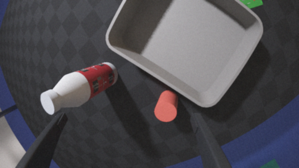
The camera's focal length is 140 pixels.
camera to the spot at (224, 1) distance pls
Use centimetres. 17 centimetres
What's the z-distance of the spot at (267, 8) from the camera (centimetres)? 17 centimetres
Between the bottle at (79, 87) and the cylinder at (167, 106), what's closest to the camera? The bottle
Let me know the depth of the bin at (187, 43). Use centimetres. 23 centimetres
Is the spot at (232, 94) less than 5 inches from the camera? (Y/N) N
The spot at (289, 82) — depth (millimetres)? 196 millimetres
